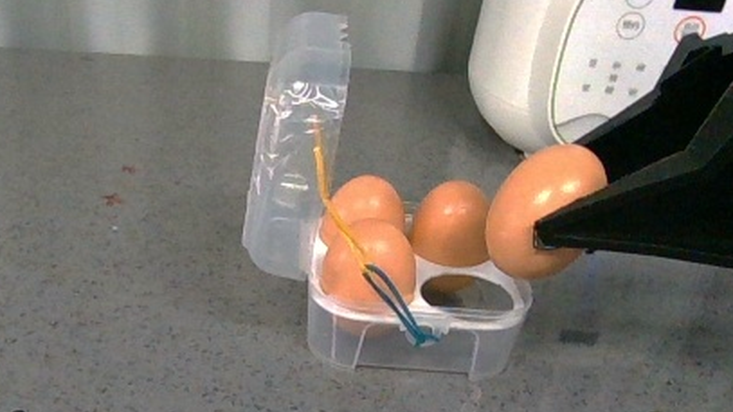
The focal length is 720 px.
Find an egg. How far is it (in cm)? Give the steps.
Pixel: (559, 177)
Edges: (517, 278), (566, 145)
Apparent size = √((566 − 517)² + (278 − 145)²) = 142 px
Physical size ≈ 5.5 cm
Depth = focal length × physical size ÷ apparent size = 720 × 5.5 ÷ 142 = 27.9 cm
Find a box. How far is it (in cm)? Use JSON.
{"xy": [474, 330], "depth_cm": 31.0}
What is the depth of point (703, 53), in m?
0.26
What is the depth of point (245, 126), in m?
0.59
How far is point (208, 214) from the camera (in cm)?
45.2
